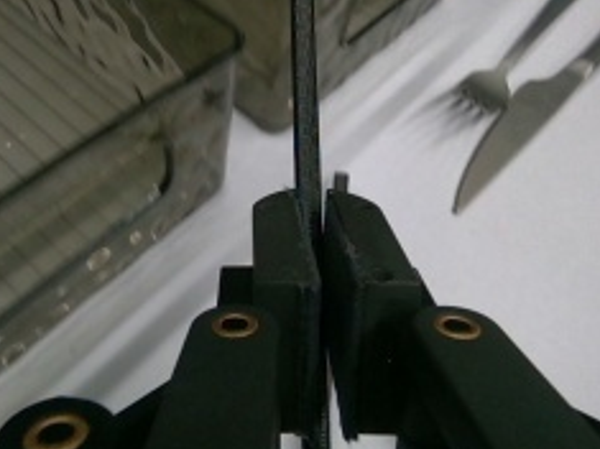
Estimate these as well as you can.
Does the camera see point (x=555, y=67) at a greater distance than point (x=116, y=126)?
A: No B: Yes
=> B: Yes
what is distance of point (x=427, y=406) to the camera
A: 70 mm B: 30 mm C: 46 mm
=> A: 70 mm
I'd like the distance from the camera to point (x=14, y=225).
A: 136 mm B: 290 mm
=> A: 136 mm
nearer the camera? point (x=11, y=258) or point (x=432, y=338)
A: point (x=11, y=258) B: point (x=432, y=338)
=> B: point (x=432, y=338)
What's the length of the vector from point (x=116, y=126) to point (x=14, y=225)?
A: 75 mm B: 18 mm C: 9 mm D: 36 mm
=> D: 36 mm
